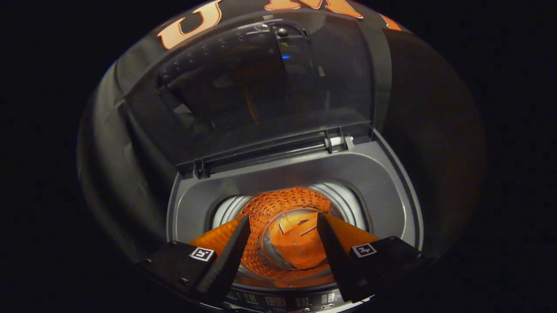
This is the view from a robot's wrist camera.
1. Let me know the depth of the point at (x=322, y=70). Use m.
0.164
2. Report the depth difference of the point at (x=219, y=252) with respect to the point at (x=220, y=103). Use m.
-0.126
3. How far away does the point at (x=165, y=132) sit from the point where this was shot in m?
0.218
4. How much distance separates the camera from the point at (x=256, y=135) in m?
0.246
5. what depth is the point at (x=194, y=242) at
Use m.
0.078
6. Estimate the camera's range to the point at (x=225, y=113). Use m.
0.213
